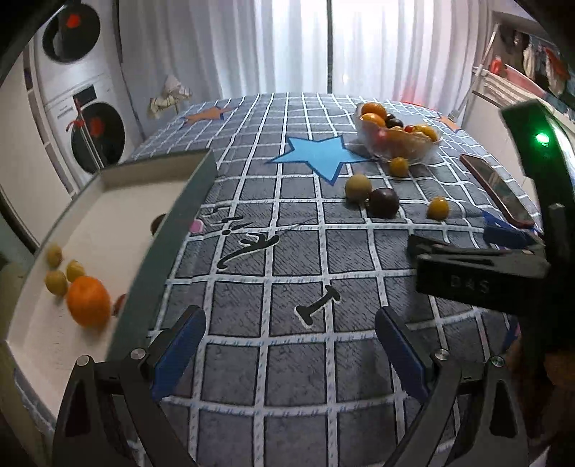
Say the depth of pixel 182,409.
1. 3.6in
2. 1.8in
1.
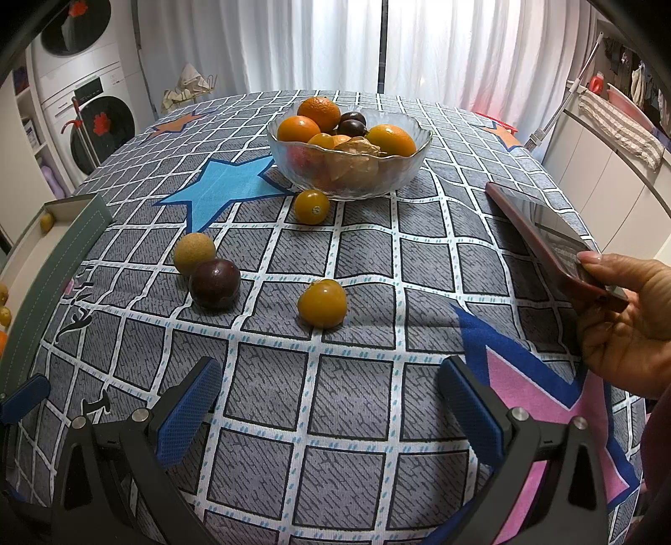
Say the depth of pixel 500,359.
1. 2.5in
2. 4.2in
2.
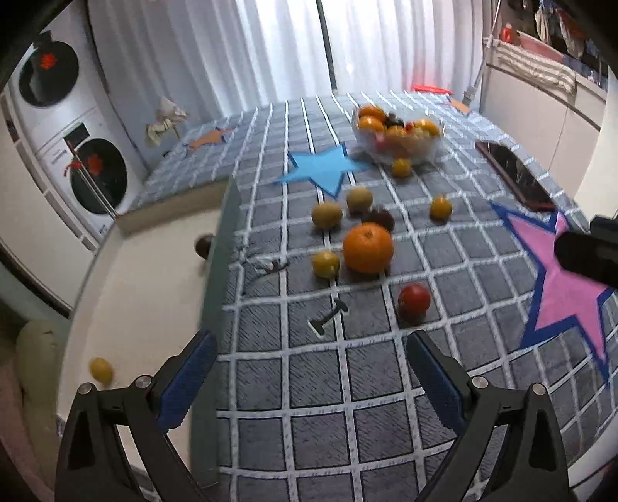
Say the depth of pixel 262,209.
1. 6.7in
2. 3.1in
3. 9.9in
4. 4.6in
3.
